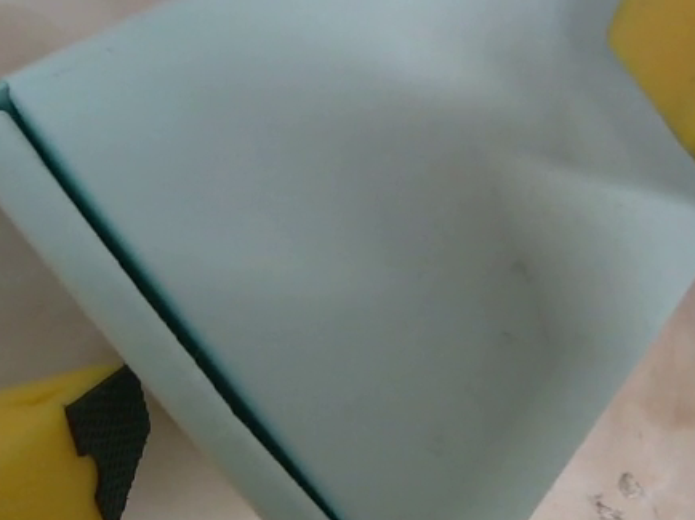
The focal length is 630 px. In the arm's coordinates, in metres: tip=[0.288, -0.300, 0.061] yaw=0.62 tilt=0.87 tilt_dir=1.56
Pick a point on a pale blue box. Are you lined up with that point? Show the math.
Pale blue box: at (370, 248)
Going straight down, the gripper lands at: (415, 398)
Offset right in the picture ≈ -0.007 m
Offset up in the picture ≈ 0.022 m
Picture right, in the arm's axes = (cos(yaw), sin(yaw)) = (cos(0.62), sin(0.62)) = (0.814, 0.581)
Picture up, in the arm's axes = (-sin(yaw), cos(yaw)) = (-0.581, 0.814)
Move = offset right × picture right + offset up × picture up = -0.007 × (0.814, 0.581) + 0.022 × (-0.581, 0.814) = (-0.018, 0.014) m
New position = tip + move = (0.288, -0.300) + (-0.018, 0.014) = (0.270, -0.286) m
Length of the move = √((-0.018)² + 0.014²) = 0.023 m
Lined up (within 0.02 m)? 0.023 ≥ 0.02, so no
